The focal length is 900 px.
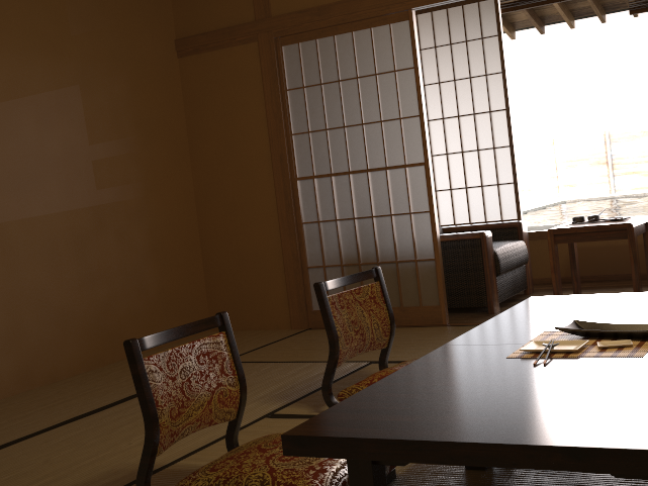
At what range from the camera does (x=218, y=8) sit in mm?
6059

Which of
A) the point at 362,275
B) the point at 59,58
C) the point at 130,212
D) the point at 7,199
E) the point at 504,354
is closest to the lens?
the point at 504,354

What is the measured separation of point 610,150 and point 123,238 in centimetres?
860

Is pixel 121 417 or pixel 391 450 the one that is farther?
pixel 121 417

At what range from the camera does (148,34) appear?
19.8ft

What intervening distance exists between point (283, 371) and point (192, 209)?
199 centimetres

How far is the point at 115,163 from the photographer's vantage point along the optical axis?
18.7ft

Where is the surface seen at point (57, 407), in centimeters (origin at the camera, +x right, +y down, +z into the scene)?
(-130, 81, 447)

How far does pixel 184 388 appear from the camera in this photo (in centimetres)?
284

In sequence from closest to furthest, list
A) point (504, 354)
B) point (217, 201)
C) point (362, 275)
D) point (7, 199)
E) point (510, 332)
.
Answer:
1. point (504, 354)
2. point (510, 332)
3. point (362, 275)
4. point (7, 199)
5. point (217, 201)

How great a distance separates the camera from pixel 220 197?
20.4 ft

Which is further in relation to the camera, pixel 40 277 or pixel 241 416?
pixel 40 277

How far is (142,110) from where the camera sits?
593 centimetres

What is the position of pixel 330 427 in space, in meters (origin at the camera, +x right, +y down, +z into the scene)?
(0.01, 0.44, 2.14)

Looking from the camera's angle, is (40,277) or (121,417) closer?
(121,417)

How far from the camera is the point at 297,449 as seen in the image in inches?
83.4

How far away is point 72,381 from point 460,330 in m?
2.23

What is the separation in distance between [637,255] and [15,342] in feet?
12.0

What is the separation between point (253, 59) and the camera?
5966 millimetres

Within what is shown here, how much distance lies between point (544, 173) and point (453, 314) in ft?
24.9

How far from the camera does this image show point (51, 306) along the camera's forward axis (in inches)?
204

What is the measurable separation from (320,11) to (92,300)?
7.48 feet

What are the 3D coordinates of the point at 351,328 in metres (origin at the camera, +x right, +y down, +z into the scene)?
(0.12, 0.36, 3.78)
